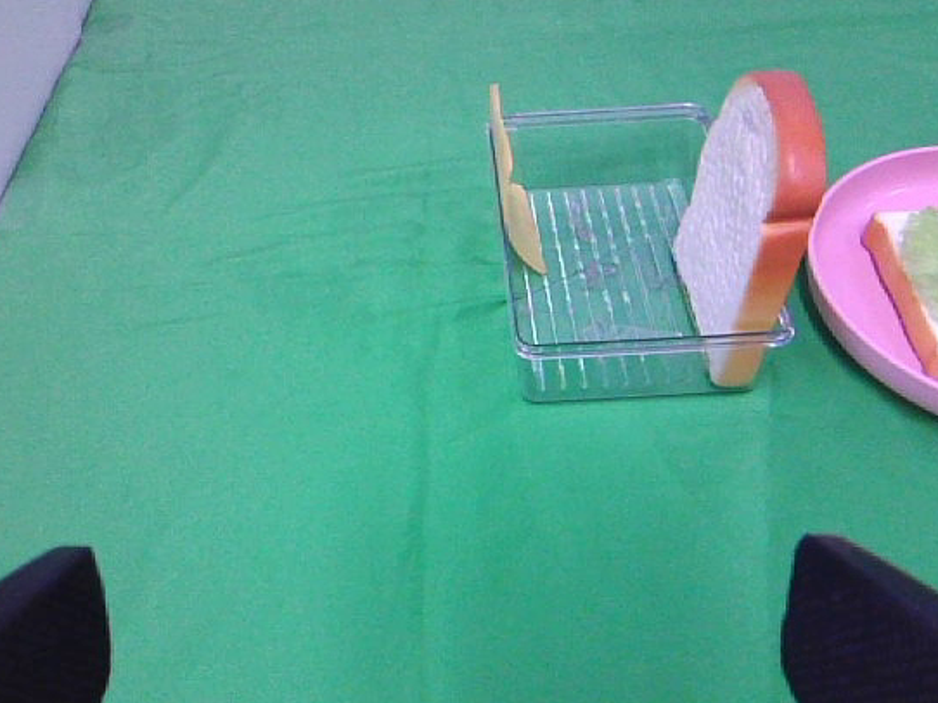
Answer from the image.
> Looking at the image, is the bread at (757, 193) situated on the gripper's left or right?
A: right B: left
A
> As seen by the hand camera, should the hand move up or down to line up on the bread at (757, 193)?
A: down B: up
B
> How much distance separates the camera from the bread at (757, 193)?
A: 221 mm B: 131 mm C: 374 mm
C
